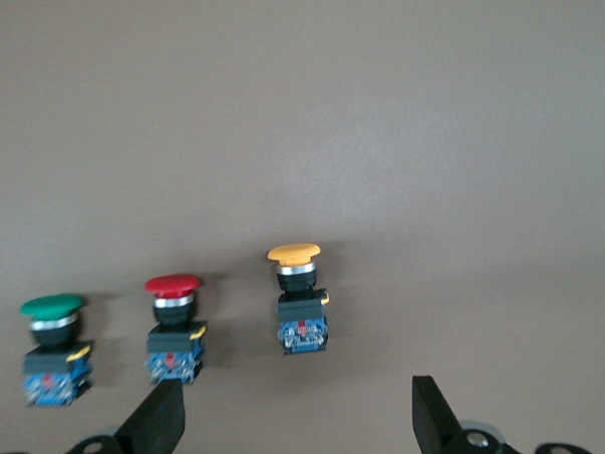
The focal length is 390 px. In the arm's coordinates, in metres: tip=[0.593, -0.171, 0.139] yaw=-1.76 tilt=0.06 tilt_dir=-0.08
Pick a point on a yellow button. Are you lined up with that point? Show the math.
Yellow button: pixel (299, 297)
Where the gripper would land: (308, 314)
Gap right in the picture ≈ -0.006 m
Gap up in the picture ≈ 0.011 m
Picture right, in the arm's axes = (cos(yaw), sin(yaw)) = (cos(-1.76), sin(-1.76)) = (-0.188, -0.982)
Picture up, in the arm's axes = (-sin(yaw), cos(yaw)) = (0.982, -0.188)
Move = gap right × picture right + gap up × picture up = -0.006 × (-0.188, -0.982) + 0.011 × (0.982, -0.188) = (0.012, 0.004) m
New position = tip + move = (0.593, -0.171) + (0.012, 0.004) = (0.605, -0.167) m
Distance to move = √(0.012² + 0.004²) = 0.013 m
Lined up (within 0.02 m)? 0.013 < 0.02, so yes
